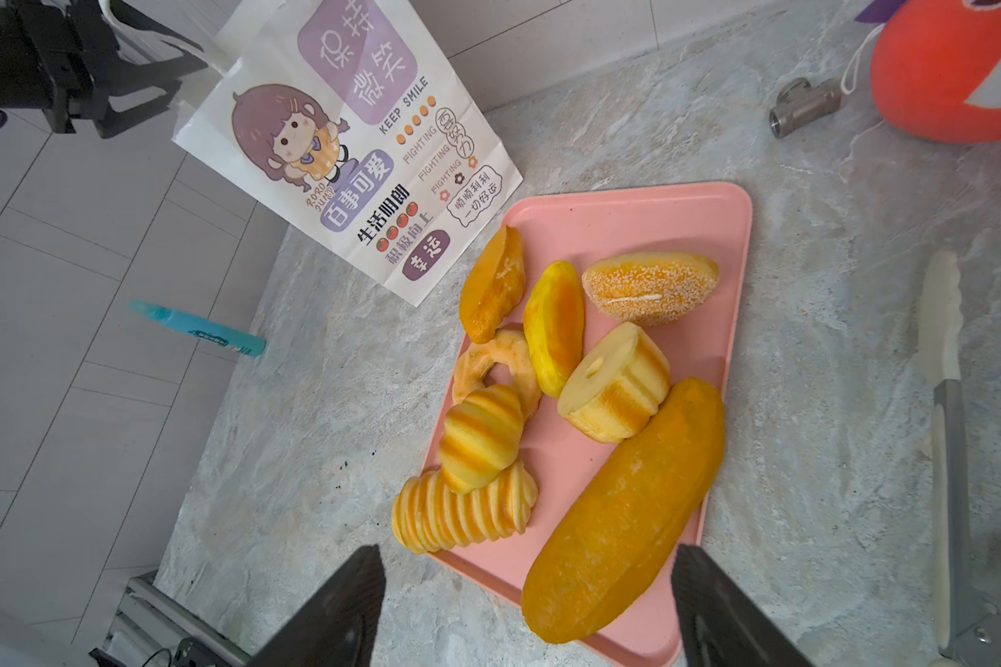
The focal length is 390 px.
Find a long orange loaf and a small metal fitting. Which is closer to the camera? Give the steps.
Long orange loaf: at (612, 542), depth: about 26.5 cm
Small metal fitting: at (807, 103), depth: about 33.6 cm
Compare the depths: 26.5 < 33.6
Answer: long orange loaf
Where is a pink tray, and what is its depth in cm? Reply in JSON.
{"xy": [586, 227], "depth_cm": 42.8}
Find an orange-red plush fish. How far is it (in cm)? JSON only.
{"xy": [989, 50], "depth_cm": 23.1}
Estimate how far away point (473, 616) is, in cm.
35.1
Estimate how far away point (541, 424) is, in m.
0.378
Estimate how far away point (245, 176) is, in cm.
33.9
